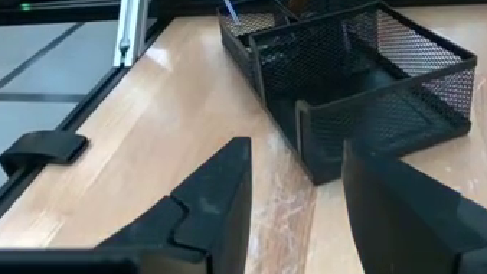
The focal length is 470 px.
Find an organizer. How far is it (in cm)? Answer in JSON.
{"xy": [404, 103], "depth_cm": 26.8}
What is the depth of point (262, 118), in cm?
32.8
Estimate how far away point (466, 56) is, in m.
0.262
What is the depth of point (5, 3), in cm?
56.6
